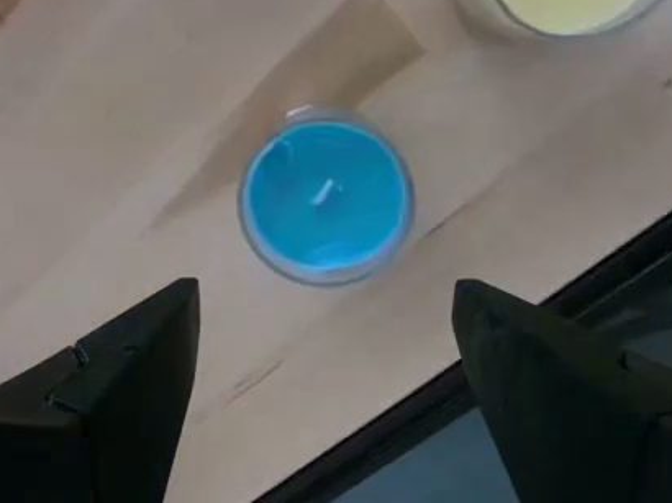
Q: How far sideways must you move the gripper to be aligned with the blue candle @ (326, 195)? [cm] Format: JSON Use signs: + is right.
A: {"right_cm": 0.5}
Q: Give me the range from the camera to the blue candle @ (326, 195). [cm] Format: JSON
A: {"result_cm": 16.2}
